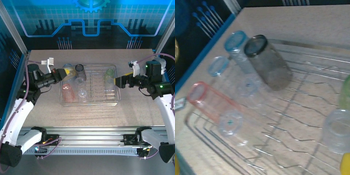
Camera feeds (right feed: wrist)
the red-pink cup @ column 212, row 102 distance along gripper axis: 11.3 inches
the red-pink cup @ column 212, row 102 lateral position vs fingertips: 4.3 inches to the left
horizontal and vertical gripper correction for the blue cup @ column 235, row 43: 2.2 inches to the left and 0.8 inches up
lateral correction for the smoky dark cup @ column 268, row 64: right
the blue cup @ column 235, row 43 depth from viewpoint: 16.1 inches
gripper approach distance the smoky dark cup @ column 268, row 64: 12.2 inches
